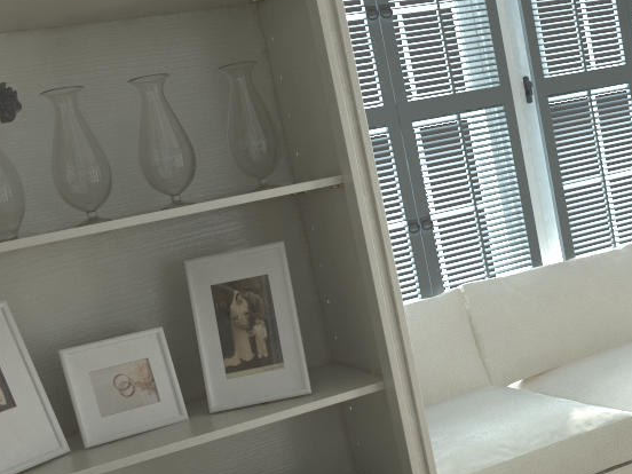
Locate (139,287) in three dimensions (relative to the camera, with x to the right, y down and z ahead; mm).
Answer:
(-364, 107, 2145)

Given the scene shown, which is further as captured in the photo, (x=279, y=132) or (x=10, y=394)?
(x=279, y=132)

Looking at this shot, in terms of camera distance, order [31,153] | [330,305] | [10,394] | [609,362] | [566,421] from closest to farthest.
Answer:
1. [10,394]
2. [31,153]
3. [330,305]
4. [566,421]
5. [609,362]

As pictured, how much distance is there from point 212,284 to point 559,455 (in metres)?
1.07

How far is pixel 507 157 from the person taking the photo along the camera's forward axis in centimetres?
344

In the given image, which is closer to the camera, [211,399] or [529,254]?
[211,399]

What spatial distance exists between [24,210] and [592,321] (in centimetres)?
202

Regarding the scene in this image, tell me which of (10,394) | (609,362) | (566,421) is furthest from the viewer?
(609,362)

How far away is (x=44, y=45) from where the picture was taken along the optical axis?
6.87 ft

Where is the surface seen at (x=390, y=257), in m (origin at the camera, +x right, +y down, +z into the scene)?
(0.14, 0.04, 1.93)

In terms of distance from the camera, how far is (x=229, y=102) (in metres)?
2.07

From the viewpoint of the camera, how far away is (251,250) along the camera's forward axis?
2.04 metres

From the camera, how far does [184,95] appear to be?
219 centimetres

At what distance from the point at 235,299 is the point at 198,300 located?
0.07m

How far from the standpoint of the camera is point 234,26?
87.7 inches

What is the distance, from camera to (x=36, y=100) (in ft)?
6.84

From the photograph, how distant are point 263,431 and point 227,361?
0.29 meters

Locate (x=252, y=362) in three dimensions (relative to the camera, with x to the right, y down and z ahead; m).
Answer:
(-0.12, 0.25, 2.01)

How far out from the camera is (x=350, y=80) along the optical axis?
1905 mm

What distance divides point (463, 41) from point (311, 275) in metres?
1.43

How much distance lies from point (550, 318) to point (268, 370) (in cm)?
151

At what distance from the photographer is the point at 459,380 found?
10.3 feet
